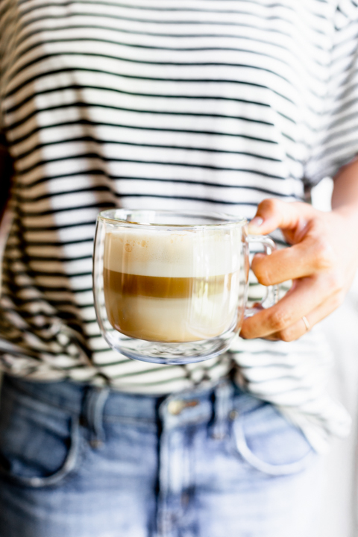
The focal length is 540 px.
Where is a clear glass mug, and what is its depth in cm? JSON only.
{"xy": [172, 282], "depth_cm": 31.9}
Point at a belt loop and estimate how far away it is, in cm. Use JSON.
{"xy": [95, 413], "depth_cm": 46.8}
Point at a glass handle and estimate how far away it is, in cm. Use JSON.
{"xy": [268, 289], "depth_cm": 37.2}
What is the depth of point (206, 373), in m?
0.466
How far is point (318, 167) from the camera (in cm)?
47.5
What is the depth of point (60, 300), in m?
0.483
